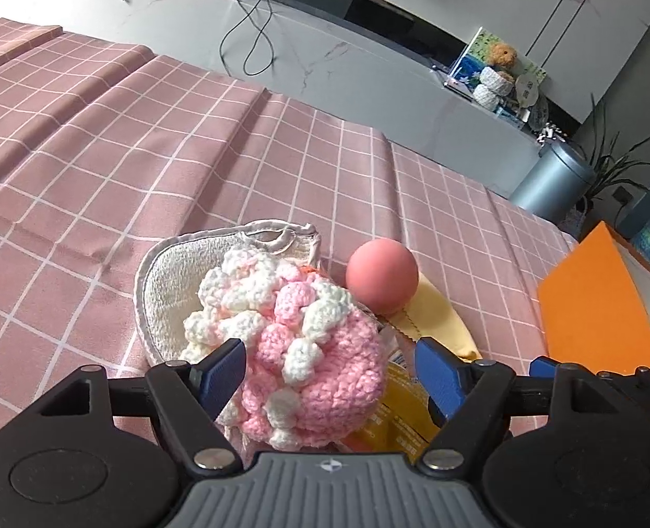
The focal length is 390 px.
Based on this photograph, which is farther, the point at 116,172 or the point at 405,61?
the point at 405,61

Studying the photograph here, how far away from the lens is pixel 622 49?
125.4 centimetres

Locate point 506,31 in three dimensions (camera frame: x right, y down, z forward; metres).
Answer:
(0.792, -1.012, 1.340)

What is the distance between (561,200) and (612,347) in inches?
53.85

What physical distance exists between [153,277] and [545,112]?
6.200 ft

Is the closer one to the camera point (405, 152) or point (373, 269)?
point (373, 269)

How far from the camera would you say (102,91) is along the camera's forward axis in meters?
0.336

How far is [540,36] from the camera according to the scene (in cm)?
132.2

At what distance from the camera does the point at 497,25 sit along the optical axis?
4.361 feet

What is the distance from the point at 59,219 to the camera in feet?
0.732

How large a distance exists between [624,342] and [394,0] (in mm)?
1581

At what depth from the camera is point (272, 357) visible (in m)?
0.161

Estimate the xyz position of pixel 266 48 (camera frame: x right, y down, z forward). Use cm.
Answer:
(-22.1, -80.2, 128.2)

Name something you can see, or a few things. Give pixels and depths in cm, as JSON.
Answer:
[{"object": "pink ball", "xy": [382, 276], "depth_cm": 25.9}, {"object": "pink checked cloth", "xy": [68, 155], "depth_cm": 26.1}, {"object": "orange box", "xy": [590, 301], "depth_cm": 31.1}, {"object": "yellow rag", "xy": [438, 317], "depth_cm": 29.1}, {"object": "beige mitt", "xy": [167, 291], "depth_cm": 20.7}]

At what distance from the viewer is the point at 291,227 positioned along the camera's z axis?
0.270m

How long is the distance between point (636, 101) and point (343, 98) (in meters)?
1.598

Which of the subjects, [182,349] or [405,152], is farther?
[405,152]

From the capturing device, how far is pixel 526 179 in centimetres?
148.1
